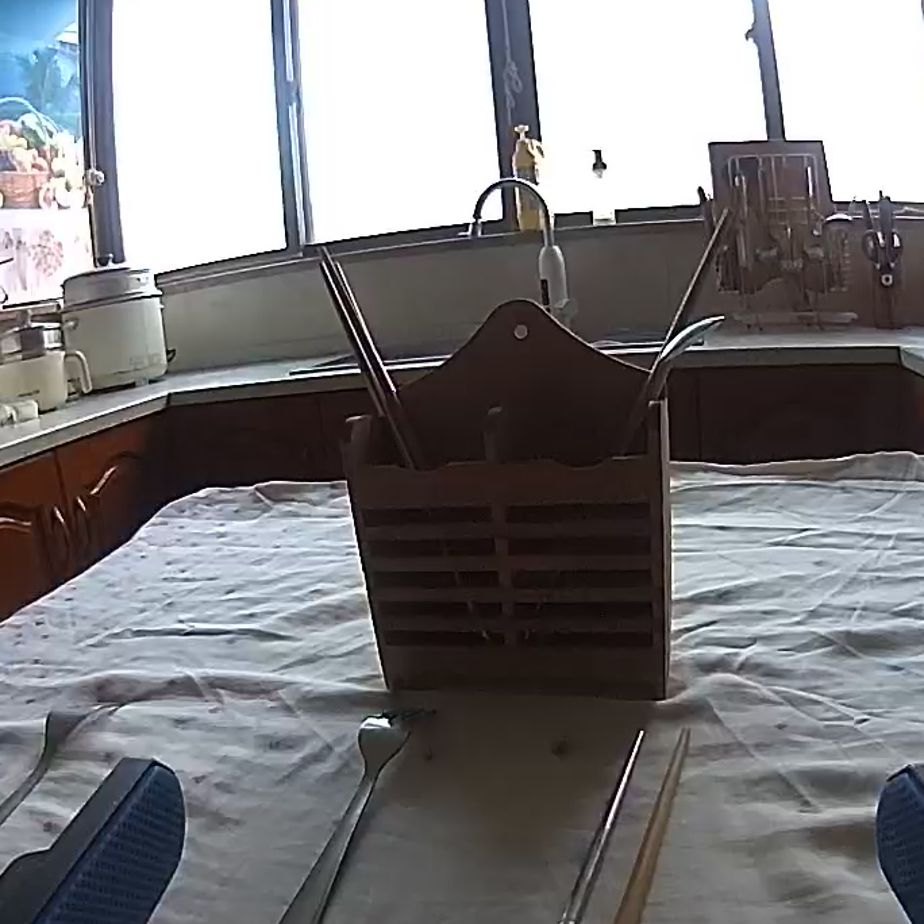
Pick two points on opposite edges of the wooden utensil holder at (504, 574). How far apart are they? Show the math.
Actual size ≈ 14.4 cm
Opposite edges: (362, 564), (668, 548)
Size in pixels = √((668 - 362)² + (564 - 548)²) = 306 px
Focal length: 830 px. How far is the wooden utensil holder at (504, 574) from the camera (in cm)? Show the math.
Depth = focal length · actual size / size in pixels = 830 · 14.4 / 306 = 39.1 cm
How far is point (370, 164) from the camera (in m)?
2.138
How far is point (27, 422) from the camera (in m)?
1.413
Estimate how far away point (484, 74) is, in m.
2.000
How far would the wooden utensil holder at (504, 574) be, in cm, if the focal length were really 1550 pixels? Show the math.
Depth = focal length · actual size / size in pixels = 1550 · 14.4 / 306 = 72.9 cm
